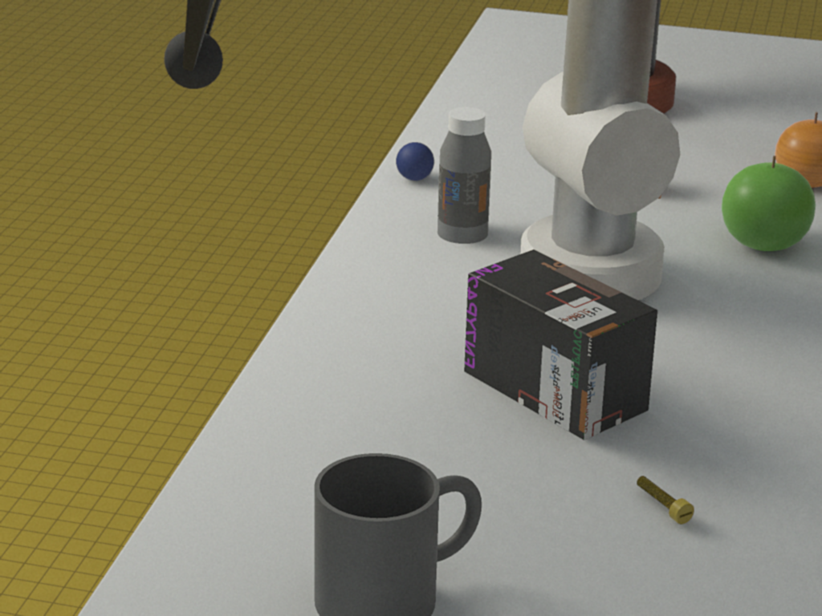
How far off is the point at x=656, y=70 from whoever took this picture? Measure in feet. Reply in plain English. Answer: In this image, the depth of the point at x=656, y=70 is roughly 6.1 ft.
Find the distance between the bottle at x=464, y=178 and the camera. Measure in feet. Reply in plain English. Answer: From the lens, the bottle at x=464, y=178 is about 5.1 ft away.
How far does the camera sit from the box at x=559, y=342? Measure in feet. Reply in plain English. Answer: Looking through the camera, the box at x=559, y=342 is about 4.2 ft away.
